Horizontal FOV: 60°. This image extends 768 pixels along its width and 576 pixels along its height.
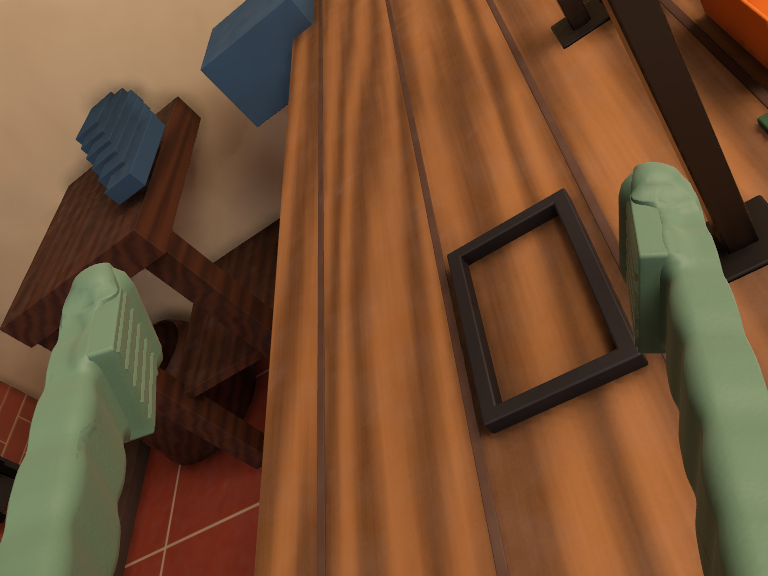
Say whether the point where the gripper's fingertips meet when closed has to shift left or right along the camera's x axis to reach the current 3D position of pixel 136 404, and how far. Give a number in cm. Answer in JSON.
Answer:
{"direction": "left", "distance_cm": 5.4}

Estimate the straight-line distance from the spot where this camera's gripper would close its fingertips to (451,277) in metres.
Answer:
0.387

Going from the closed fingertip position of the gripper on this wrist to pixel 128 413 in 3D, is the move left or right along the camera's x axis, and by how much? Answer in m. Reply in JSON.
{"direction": "left", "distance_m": 0.056}

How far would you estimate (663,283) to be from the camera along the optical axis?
0.134 m

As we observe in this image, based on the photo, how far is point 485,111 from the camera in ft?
2.308

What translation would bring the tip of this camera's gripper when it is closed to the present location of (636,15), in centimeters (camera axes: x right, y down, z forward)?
(12.1, -12.3, 13.7)

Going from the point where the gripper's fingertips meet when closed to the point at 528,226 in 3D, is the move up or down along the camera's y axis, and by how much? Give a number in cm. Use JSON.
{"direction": "up", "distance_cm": 4.5}

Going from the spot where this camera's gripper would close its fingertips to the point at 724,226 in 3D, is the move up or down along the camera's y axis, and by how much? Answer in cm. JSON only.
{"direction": "up", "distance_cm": 3.2}

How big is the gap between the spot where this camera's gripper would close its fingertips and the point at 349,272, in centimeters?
50.7

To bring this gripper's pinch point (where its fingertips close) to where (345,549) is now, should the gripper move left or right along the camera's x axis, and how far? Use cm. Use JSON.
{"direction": "left", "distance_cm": 2.6}

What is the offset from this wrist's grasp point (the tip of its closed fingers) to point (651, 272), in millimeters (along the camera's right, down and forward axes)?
(56, 2, -42)

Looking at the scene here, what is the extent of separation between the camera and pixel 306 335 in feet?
2.176

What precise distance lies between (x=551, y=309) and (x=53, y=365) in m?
0.400

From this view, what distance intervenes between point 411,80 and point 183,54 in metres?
0.974

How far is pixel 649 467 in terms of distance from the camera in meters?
0.380

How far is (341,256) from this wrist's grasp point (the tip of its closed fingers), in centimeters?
53.5

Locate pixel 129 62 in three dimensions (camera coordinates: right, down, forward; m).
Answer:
(-0.623, -0.552, 1.619)

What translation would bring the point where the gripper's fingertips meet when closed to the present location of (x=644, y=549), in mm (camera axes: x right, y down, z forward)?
(142, 146, 179)

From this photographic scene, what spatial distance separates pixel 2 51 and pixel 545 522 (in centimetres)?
170.6

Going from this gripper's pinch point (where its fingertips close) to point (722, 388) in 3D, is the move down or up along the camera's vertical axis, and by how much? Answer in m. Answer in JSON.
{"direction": "down", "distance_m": 0.021}
